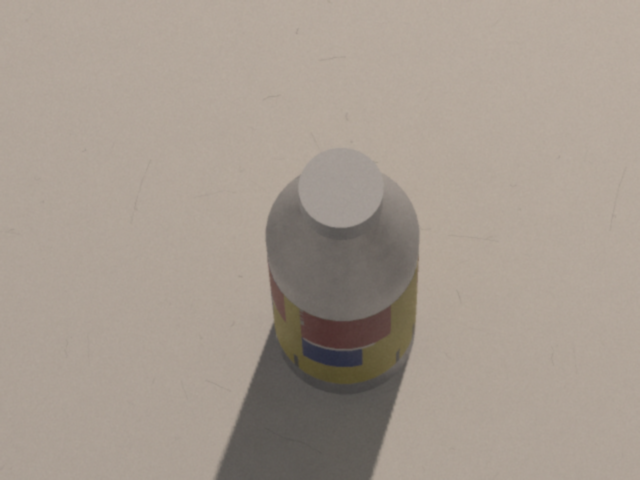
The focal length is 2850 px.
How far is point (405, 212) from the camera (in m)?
1.04
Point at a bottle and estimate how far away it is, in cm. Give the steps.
Location: (343, 273)
Edges: (269, 270), (417, 270)
Size in pixels = 417 − 269 = 148 px
Physical size ≈ 5.5 cm
Distance from the camera = focal length × physical size / size in pixels = 2850 × 5.5 / 148 = 105.9 cm
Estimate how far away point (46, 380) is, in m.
1.15
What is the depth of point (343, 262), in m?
1.02
